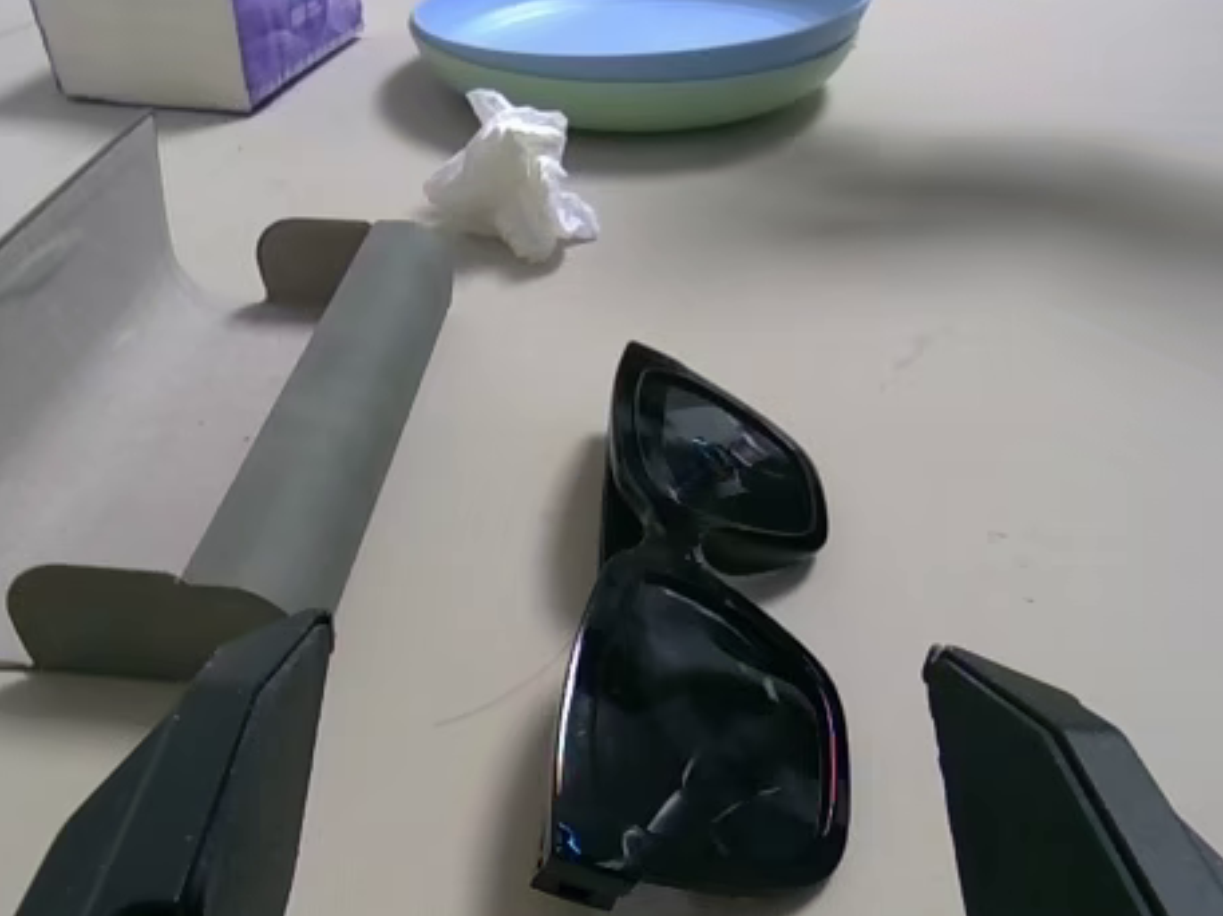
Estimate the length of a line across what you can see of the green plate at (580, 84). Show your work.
Actual size: about 14.7 cm
Edges: (450, 83), (816, 88)
Apparent size = sqrt((816 - 450)^2 + (88 - 83)^2) = 366 px
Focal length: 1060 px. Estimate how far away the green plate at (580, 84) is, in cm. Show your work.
Distance = focal length * actual size / apparent size = 1060 * 14.7 / 366 = 42.6 cm
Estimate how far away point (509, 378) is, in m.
0.283
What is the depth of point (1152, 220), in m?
0.342
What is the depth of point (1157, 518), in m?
0.230
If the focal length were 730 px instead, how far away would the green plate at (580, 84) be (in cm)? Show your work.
Distance = focal length * actual size / apparent size = 730 * 14.7 / 366 = 29.3 cm
